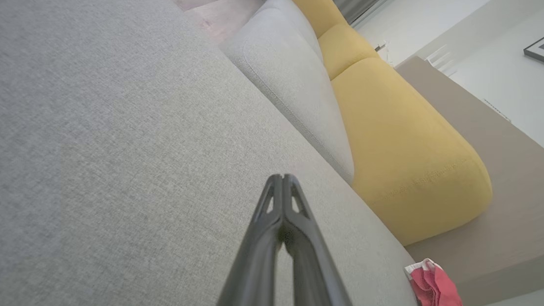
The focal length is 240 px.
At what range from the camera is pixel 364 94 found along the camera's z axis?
1221 mm

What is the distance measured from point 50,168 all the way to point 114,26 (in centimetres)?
17.3

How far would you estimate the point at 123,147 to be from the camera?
176mm

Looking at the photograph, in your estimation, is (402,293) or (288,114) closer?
(402,293)

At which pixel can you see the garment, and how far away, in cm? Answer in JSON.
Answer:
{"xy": [435, 296], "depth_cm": 41.9}

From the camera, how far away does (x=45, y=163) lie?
13.6 cm

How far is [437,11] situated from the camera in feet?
6.198

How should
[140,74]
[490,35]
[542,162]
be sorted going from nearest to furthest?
[140,74]
[542,162]
[490,35]

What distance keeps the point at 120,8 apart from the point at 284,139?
0.261 meters

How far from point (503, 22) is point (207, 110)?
2283 millimetres

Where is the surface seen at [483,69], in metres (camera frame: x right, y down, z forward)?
(1.429, -0.569, 1.538)

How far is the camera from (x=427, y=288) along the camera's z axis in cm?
44.8

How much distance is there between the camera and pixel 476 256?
71.6 centimetres

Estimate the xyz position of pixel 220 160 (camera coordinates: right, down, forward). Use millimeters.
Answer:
(-51, 8, 241)

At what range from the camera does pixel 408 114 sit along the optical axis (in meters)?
0.904

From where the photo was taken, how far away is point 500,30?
158.3cm

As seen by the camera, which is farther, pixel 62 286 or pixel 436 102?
pixel 436 102

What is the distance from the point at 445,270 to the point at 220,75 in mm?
916
